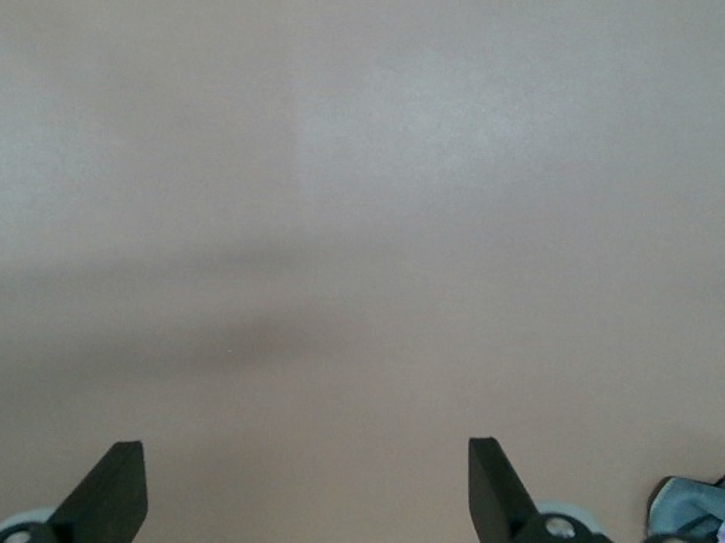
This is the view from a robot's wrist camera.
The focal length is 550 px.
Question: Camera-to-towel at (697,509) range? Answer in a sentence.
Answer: Relative to the camera, the towel at (697,509) sits at a depth of 64.6cm.

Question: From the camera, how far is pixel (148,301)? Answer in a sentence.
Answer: The z-distance from the camera to pixel (148,301) is 61.9cm.

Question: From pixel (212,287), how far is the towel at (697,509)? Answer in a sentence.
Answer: The real-world distance between pixel (212,287) and the towel at (697,509) is approximately 60.8cm.

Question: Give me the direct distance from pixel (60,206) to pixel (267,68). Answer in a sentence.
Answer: The distance separating pixel (60,206) and pixel (267,68) is roughly 27.8cm.

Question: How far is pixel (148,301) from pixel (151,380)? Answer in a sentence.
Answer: Measured point to point, pixel (148,301) and pixel (151,380) are 9.4cm apart.

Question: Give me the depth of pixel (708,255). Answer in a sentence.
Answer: The scene depth at pixel (708,255) is 62.3cm.

